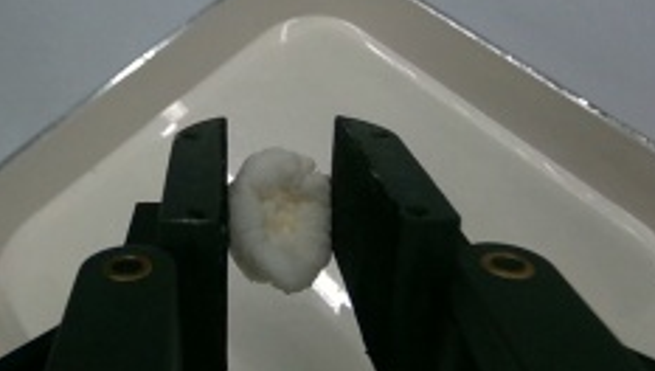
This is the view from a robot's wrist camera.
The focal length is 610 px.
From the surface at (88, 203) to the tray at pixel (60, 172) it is 1.2 cm.
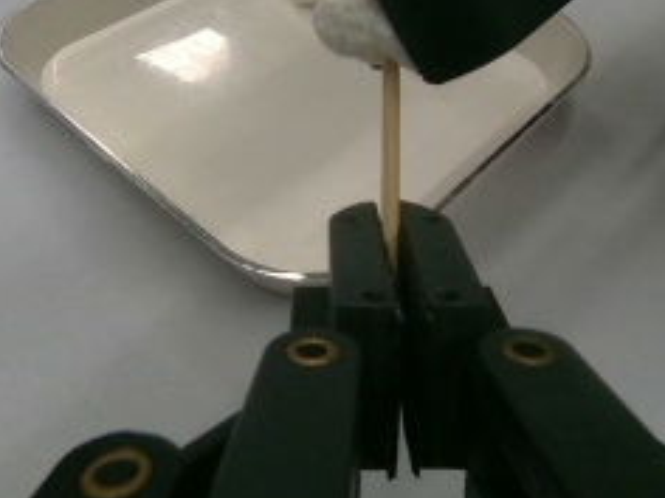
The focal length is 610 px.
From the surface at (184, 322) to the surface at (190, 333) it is 0.3 cm.
